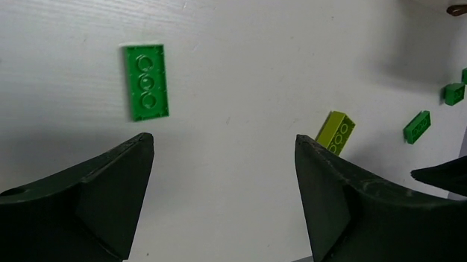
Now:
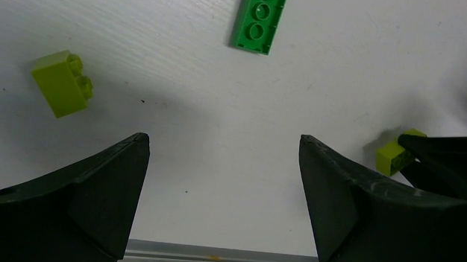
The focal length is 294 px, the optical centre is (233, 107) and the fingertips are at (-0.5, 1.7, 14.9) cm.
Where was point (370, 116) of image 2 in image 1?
[301, 120]
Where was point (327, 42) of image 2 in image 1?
[227, 77]
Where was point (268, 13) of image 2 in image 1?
[154, 81]
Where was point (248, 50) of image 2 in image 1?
[149, 118]
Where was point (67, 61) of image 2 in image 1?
out of view
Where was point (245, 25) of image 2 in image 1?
[137, 99]
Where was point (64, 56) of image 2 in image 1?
out of view
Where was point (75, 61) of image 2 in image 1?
out of view
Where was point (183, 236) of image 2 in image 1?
out of view
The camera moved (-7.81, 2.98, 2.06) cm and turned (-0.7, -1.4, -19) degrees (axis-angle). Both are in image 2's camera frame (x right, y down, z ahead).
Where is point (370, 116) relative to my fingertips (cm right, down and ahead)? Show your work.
Match in image 1: (301, 120)
Lens distortion: small
Corrected for the turn = (301, 120) rotated by (0.7, 1.4, 19) degrees = (301, 139)
Disparity in x = 301 - 370 = -69 px
Pixels from centre = 301 - 233 = 68 px
Depth = (focal length * move right - pixels from centre * move ahead) / disparity = (294 * (-7.81) - 68 * 2.06) / (-69) = (-2296.14 - 140.08) / (-69) = -2436.22 / (-69) = 35.3 cm
Right of the camera: about 16.7 cm
Down from the camera: about 1.1 cm
Offset = (right, down, depth) - fingertips = (16.7, 1.1, 35.3) - (-0.5, 1.7, 14.9) = (17.2, -0.6, 20.4) cm
If I closed now, would that point be between the fingertips? no
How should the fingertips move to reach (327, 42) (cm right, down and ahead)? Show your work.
Match in image 1: (227, 77)
Lens distortion: small
Corrected for the turn = (227, 77) rotated by (0.7, 1.4, 19) degrees = (245, 74)
Disparity in x = 245 - 327 = -82 px
Pixels from centre = 245 - 233 = 12 px
Depth = (focal length * move right - pixels from centre * move ahead) / disparity = (294 * (-7.81) - 12 * 2.06) / (-82) = (-2296.14 - 24.72) / (-82) = -2320.86 / (-82) = 28.3 cm
Right of the camera: about 9.2 cm
Down from the camera: about -6.3 cm
Offset = (right, down, depth) - fingertips = (9.2, -6.3, 28.3) - (-0.5, 1.7, 14.9) = (9.7, -8.0, 13.4) cm
If I closed now, would that point be between the fingertips? no
